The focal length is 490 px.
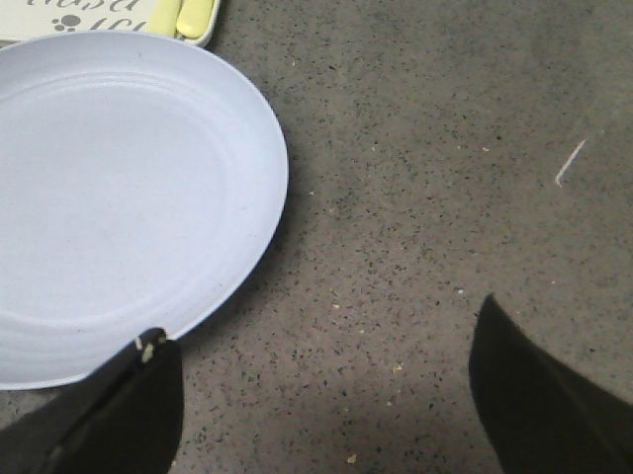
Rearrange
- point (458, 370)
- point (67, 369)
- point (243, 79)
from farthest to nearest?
point (243, 79) > point (458, 370) > point (67, 369)

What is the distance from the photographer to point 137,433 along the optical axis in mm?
93

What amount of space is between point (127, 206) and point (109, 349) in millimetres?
88

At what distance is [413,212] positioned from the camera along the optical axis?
29.0 centimetres

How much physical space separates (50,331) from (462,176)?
0.806 ft

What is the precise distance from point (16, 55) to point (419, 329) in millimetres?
292

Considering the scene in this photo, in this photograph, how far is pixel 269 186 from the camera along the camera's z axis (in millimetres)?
270

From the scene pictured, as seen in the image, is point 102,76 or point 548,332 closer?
point 548,332

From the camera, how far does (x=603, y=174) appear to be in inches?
12.28

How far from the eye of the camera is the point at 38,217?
0.901 feet

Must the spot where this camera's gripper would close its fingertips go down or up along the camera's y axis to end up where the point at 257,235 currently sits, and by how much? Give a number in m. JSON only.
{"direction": "up", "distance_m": 0.027}

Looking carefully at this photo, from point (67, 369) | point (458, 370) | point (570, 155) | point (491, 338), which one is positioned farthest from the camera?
point (570, 155)

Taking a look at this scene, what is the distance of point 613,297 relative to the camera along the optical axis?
26.8 centimetres

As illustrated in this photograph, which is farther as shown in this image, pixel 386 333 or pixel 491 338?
pixel 386 333

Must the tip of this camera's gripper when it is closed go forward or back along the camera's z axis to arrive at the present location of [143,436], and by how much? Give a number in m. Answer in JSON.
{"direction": "back", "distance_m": 0.022}

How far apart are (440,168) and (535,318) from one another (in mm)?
105

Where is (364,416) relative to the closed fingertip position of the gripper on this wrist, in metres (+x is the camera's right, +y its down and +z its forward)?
(0.021, 0.057, 0.112)

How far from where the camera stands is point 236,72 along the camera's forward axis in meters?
0.299

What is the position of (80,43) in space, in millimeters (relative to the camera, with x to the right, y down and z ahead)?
(-148, -116, 313)

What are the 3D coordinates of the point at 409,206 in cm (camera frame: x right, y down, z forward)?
(5.8, -1.1, 29.2)

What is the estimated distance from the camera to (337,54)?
1.179 ft

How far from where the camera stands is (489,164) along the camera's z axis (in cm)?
31.2

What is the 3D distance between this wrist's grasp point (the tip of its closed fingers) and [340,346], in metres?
0.133

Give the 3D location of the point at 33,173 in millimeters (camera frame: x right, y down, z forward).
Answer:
(-165, -31, 290)

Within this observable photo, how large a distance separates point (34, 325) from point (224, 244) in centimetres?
10.0

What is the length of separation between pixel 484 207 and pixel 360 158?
0.081m
